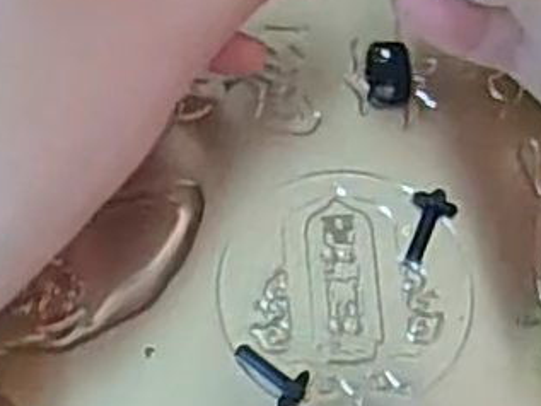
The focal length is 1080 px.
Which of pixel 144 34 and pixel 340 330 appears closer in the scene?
pixel 144 34

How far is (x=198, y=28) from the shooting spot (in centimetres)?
22.2

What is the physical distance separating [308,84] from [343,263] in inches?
1.99

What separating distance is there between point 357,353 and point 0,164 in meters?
0.112

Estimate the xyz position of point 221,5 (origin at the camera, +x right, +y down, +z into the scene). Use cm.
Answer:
(-1.0, -4.1, 22.4)

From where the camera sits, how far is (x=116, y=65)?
8.40 inches

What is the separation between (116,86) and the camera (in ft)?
0.703

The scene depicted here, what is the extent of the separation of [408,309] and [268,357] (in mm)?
38

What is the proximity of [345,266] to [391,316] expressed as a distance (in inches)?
0.67

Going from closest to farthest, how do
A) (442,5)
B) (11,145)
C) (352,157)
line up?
(11,145) < (442,5) < (352,157)

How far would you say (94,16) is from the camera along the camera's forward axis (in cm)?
21.0

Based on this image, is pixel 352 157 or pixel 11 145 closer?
pixel 11 145

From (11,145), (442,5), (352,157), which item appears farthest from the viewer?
(352,157)

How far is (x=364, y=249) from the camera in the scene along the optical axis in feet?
0.935

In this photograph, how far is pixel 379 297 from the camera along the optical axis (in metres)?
0.281

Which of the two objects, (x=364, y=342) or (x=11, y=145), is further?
(x=364, y=342)

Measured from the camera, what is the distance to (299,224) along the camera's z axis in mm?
287

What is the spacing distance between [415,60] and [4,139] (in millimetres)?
132

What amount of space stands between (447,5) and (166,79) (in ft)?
0.260

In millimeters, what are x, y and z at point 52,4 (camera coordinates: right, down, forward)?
(-43, -39, 208)

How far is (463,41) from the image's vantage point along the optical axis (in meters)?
0.264

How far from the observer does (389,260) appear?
284mm

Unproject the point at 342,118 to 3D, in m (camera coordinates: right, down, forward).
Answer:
(0.022, -0.026, 0.336)
